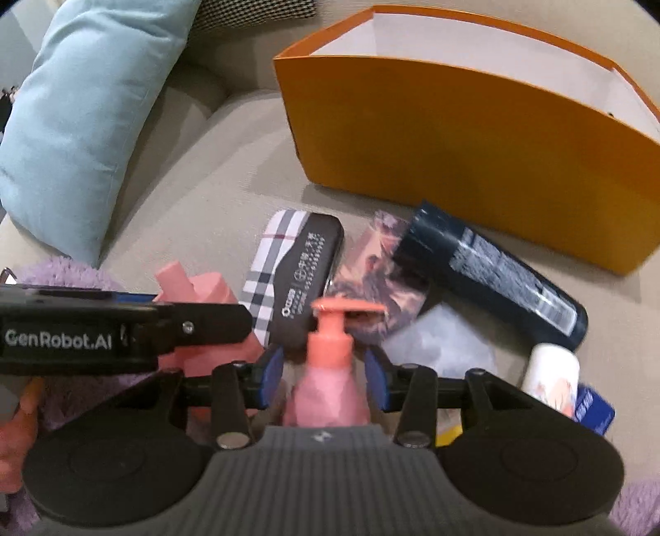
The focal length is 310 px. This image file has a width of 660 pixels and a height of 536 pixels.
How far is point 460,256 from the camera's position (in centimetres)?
15.3

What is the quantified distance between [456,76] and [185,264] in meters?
0.263

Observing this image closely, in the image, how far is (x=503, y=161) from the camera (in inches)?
6.43

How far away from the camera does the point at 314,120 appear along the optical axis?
0.206 meters

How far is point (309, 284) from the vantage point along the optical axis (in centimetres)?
19.0

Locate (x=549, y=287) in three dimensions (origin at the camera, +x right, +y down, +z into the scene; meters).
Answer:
(0.122, 0.001, 0.142)

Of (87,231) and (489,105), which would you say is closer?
(489,105)

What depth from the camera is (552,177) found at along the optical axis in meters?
0.150

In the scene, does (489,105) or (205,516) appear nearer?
(205,516)

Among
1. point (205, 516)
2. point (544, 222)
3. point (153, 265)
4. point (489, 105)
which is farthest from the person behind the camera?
point (153, 265)

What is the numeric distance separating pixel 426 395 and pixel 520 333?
0.374 feet

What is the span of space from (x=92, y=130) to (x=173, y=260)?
0.204m

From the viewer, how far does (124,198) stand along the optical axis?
343 mm

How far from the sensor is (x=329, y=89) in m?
0.178

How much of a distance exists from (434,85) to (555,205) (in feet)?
0.366

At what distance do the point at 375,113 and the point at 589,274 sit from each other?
0.194 m

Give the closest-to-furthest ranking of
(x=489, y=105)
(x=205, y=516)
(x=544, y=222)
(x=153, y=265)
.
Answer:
(x=205, y=516) < (x=489, y=105) < (x=544, y=222) < (x=153, y=265)

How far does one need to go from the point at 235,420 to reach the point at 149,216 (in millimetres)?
350

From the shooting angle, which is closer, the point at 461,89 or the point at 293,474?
the point at 293,474

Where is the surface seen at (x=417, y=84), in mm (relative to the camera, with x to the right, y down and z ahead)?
(51, -119, 150)

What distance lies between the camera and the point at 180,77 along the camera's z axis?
0.382 metres

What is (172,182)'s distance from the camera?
0.348 metres

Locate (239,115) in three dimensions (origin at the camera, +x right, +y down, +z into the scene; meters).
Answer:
(-0.137, -0.252, 0.392)
